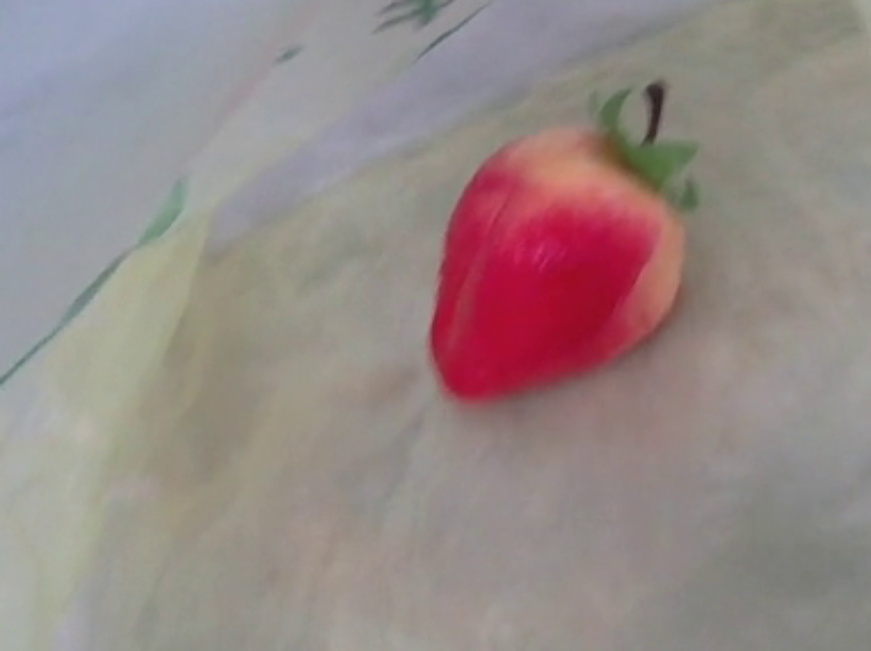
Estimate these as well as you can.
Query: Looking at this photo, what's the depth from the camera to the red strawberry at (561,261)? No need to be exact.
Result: I'd estimate 8 inches.
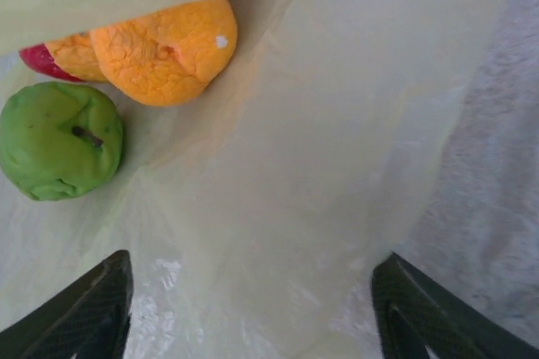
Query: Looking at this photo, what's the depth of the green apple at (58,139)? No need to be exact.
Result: I'd estimate 8 inches.
